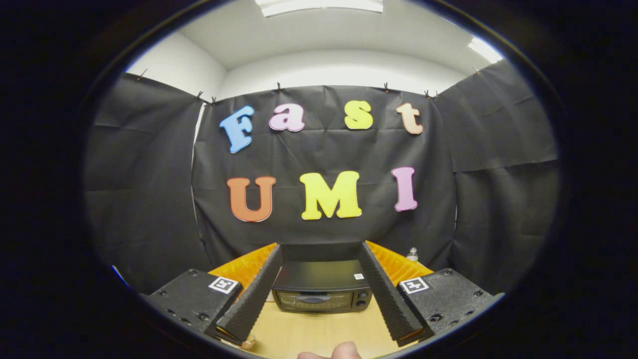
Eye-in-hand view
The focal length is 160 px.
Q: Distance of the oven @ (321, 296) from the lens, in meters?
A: 0.40 meters
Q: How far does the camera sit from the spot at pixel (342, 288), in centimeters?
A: 42 centimeters
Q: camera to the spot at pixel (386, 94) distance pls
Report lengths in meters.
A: 1.08 meters
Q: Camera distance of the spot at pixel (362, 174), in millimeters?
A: 960 millimeters
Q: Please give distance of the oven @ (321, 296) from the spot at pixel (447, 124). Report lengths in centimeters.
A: 150 centimeters
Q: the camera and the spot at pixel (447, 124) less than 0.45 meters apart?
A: no
